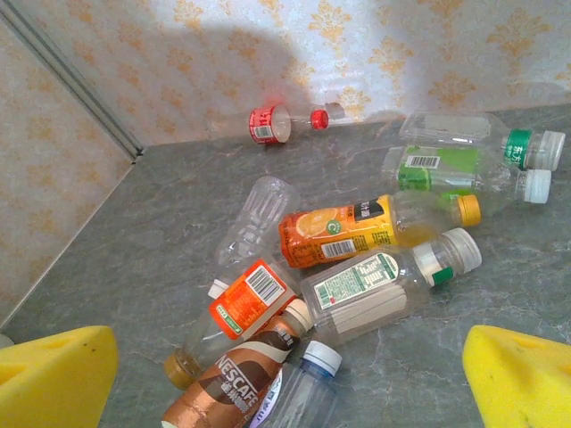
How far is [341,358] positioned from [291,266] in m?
0.118

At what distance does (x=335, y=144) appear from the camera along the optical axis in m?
0.549

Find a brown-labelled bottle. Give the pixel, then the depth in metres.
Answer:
(234,382), 0.299 metres

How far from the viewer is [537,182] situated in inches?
12.79

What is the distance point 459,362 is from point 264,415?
0.552 feet

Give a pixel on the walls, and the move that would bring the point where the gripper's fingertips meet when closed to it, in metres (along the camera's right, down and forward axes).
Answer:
(223, 53), offset (-0.106, -0.289, 0.467)

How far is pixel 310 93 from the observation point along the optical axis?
21.98 inches

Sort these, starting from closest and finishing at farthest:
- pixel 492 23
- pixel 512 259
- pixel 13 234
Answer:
pixel 512 259
pixel 492 23
pixel 13 234

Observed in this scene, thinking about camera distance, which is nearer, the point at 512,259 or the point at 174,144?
the point at 512,259

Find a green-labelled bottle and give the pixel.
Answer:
[437, 168]

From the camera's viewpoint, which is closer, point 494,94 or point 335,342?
point 335,342

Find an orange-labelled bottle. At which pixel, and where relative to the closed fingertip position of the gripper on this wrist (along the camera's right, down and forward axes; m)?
[339,234], offset (0.052, -0.011, 0.268)

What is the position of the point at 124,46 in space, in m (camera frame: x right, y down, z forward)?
(-0.297, -0.297, 0.624)

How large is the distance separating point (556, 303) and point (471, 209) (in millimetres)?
104

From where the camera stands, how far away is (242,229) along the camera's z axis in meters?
0.415

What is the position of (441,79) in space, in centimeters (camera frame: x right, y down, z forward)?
(20.4, -17.6, 46.4)

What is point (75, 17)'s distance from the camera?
61.2cm

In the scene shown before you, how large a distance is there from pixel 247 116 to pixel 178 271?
29.6cm

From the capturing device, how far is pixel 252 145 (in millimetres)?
637

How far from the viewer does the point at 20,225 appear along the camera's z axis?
670mm

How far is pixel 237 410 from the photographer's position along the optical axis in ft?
0.967

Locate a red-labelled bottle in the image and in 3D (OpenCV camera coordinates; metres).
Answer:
(268,123), at (-0.034, -0.142, 0.564)
